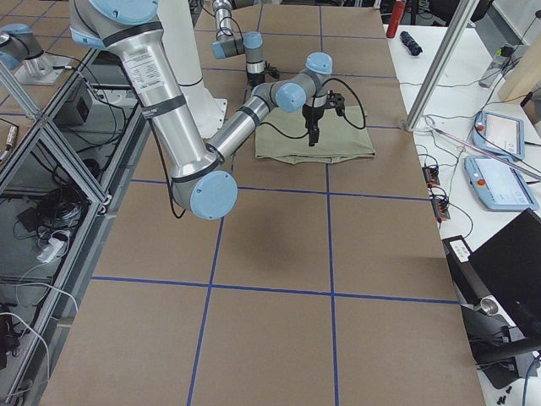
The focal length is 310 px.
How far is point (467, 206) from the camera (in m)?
1.330
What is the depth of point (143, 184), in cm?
125.9
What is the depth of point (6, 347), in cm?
155.4
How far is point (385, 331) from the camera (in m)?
0.943
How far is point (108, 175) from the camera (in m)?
2.228
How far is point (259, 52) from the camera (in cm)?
130.8
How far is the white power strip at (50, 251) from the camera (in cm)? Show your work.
Edge pixels: (43, 262), (58, 240)
Real size ≈ 16.0 cm
Size in the image = √((58 - 43)² + (262 - 240)²) = 27 px
Depth = focal length · real size / size in the image = 310 · 16.0 / 27 = 183.7 cm
